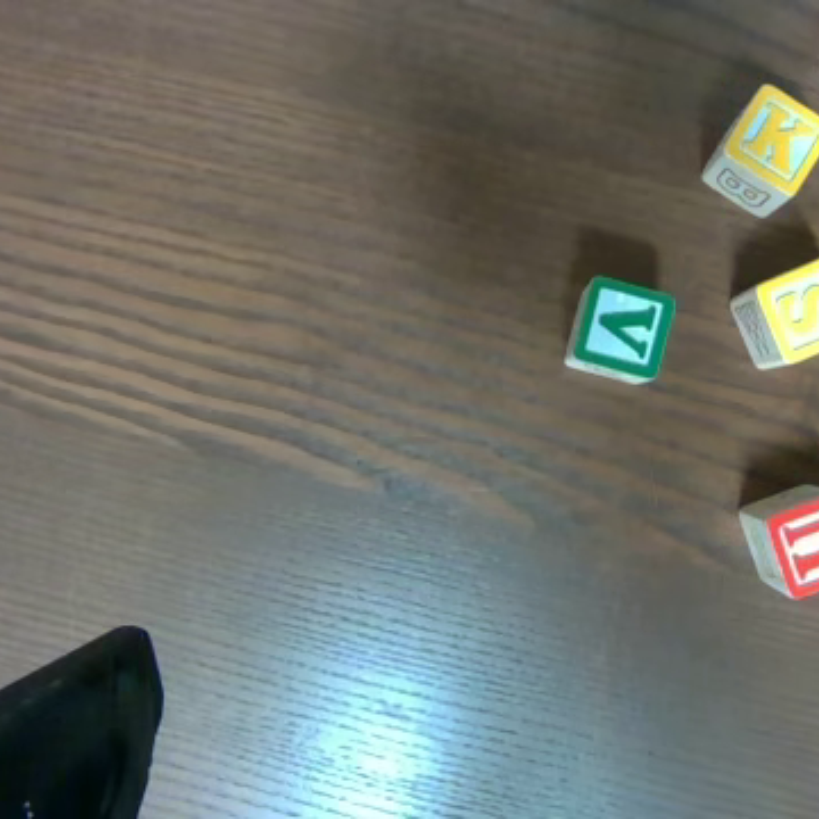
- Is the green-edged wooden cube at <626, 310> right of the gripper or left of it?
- right
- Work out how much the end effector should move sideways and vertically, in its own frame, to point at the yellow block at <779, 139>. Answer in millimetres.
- 96 mm to the right and 44 mm up
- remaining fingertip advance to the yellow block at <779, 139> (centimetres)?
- about 20.6 cm
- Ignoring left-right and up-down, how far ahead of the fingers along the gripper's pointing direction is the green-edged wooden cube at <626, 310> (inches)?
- about 6.9 in
